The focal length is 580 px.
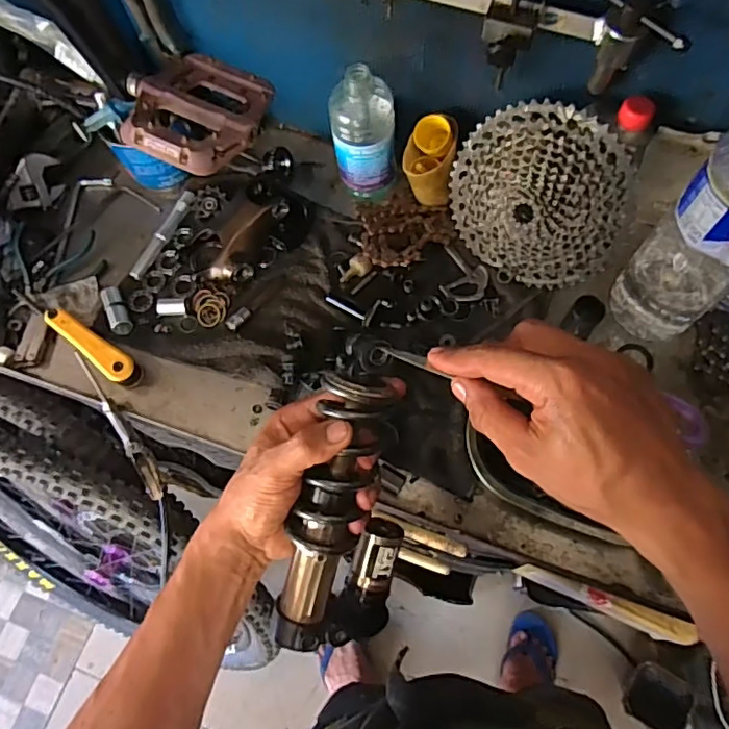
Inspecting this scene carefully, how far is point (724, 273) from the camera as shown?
59.9cm

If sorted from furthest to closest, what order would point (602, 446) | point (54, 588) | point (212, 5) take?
point (54, 588) → point (212, 5) → point (602, 446)

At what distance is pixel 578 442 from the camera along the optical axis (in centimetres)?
29.2

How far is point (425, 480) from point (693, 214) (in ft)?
1.129

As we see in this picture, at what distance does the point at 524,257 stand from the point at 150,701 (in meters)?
0.529

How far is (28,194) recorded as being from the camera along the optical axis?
726 millimetres

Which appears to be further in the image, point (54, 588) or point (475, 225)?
point (54, 588)

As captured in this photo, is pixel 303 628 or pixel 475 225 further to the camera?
pixel 475 225

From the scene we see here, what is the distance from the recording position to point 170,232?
720mm

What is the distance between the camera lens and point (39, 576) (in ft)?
4.264

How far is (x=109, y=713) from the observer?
367 mm

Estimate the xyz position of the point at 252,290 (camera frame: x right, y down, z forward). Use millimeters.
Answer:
(-133, -90, 695)

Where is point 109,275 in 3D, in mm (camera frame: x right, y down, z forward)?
(-310, -110, 712)

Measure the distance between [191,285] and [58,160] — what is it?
0.256m

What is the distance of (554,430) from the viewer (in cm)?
30.1

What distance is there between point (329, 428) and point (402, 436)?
246mm

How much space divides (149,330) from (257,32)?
365 millimetres

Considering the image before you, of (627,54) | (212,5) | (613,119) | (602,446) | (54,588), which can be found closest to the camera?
(602,446)

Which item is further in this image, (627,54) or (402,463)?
(402,463)

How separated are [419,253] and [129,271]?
0.353m

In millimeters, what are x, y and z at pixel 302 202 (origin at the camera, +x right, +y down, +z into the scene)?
(-77, -202, 719)

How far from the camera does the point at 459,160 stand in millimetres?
639

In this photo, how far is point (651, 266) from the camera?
0.635 metres
